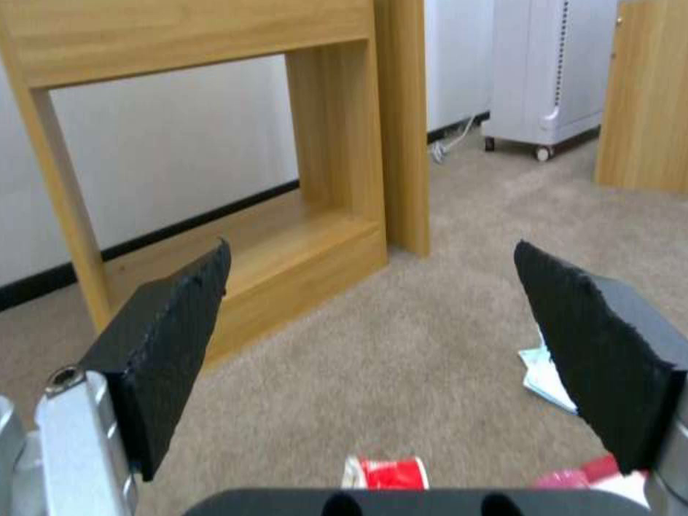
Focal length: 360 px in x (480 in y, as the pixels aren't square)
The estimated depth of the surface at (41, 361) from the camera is 0.75 m.
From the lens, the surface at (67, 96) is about 0.94 m away.
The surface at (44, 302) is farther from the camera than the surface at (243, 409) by 0.39 m.
